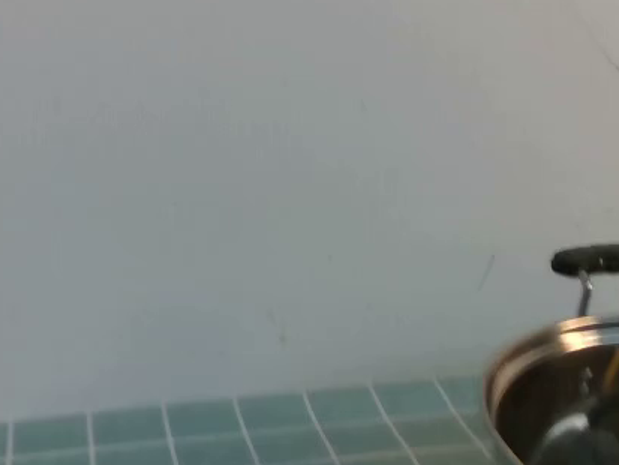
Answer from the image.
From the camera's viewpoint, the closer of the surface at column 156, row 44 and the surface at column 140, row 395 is the surface at column 156, row 44.
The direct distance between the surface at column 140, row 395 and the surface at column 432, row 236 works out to nine inches.
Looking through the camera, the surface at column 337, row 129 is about twenty-two inches away.
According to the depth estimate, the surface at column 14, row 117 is twenty inches from the camera.
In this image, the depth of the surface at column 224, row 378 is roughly twenty-four inches.
